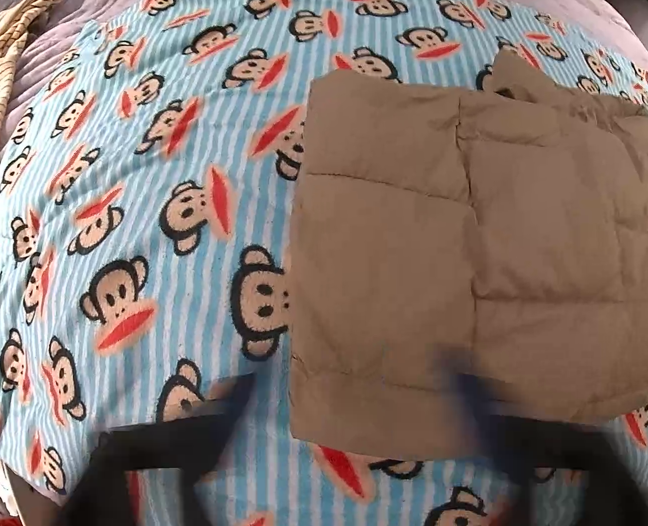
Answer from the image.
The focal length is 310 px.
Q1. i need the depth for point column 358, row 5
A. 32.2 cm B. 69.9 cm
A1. A. 32.2 cm

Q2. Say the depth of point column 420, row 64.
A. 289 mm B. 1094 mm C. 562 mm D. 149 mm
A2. A. 289 mm

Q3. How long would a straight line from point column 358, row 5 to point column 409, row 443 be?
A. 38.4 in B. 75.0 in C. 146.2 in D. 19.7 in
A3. D. 19.7 in

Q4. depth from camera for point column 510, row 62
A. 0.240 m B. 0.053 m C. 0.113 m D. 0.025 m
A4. A. 0.240 m

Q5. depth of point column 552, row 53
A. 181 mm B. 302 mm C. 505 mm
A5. B. 302 mm

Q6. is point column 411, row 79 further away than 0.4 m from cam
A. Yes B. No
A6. B. No

